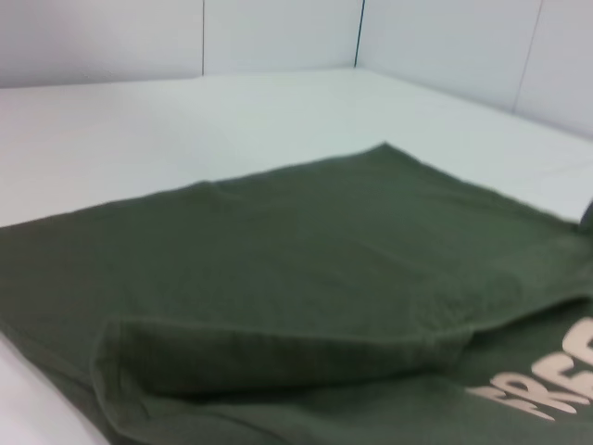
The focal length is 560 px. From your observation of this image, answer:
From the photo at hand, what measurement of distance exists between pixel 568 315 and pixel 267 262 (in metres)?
0.229

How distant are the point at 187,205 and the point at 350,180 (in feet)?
0.639

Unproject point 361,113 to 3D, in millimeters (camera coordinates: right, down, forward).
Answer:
(115, -180, 904)

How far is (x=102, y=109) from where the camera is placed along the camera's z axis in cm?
77.1

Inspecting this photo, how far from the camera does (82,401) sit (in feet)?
0.987

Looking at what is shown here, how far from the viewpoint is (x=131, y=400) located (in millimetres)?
298

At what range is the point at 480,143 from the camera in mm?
827

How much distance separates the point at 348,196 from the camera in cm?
59.1

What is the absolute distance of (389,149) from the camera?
2.420 ft

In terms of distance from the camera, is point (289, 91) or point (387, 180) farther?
point (289, 91)

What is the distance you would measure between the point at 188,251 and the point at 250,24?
2.261ft

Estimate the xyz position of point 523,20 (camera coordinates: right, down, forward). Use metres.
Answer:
(0.385, -0.340, 0.942)

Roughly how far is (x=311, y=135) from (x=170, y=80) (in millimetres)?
325

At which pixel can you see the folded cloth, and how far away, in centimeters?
(296, 269), 44.6 centimeters

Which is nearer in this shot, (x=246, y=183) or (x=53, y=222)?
(x=53, y=222)

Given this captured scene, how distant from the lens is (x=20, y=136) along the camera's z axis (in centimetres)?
64.8

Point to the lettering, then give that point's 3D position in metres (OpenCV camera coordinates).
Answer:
(544, 392), at (0.154, 0.101, 0.344)

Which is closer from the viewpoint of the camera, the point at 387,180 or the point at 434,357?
the point at 434,357

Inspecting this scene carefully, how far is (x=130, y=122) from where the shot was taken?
2.408ft
